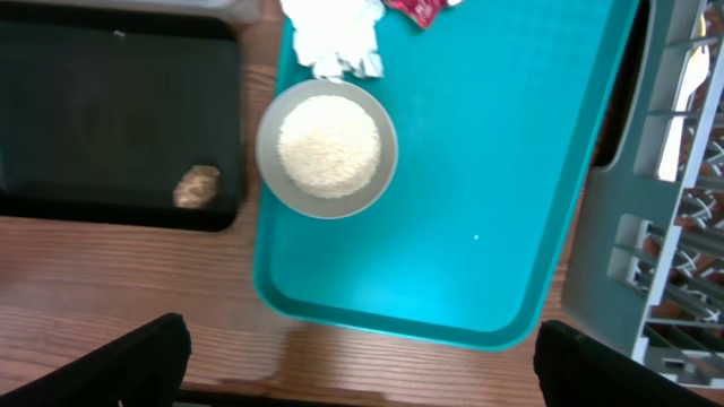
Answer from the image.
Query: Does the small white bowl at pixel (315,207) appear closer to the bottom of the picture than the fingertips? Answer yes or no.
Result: No.
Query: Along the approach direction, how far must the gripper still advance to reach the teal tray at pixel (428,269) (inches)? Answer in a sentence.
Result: The along-axis distance from the fingertips to the teal tray at pixel (428,269) works out to 9.7 inches.
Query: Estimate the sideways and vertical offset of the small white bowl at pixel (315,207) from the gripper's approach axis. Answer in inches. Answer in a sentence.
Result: The sideways and vertical offset from the gripper's axis to the small white bowl at pixel (315,207) is 1.7 inches to the left and 3.1 inches down.
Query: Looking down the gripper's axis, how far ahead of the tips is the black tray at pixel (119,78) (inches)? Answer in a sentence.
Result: Only counting the approach direction, the black tray at pixel (119,78) is forward of the fingertip plane by 11.6 inches.
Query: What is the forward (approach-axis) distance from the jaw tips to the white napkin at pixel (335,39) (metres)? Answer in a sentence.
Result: Along the gripper's pointing direction, the white napkin at pixel (335,39) lies ahead of the fingertips by 0.276 metres.
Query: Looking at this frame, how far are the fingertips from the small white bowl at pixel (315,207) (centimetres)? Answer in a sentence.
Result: Measured from the fingertips, the small white bowl at pixel (315,207) is 25.0 centimetres away.
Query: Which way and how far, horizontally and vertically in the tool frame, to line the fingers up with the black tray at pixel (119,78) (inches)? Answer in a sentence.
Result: The in-plane displacement from the gripper axis to the black tray at pixel (119,78) amounts to 9.2 inches to the left and 1.1 inches up.
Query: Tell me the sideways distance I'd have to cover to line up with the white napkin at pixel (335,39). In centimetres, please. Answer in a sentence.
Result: The TCP must translate sideways to align with the white napkin at pixel (335,39), by 2.4 centimetres to the left.
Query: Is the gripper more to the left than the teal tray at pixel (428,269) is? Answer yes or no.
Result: Yes.
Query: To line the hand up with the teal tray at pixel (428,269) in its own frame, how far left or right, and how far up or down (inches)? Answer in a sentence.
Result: In the end effector's frame, pointing the fingers straight at the teal tray at pixel (428,269) calls for a shift of 2.7 inches to the right and 6.3 inches down.
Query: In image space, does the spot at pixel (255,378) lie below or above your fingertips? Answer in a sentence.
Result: In the shot, the spot at pixel (255,378) is below the fingertips.
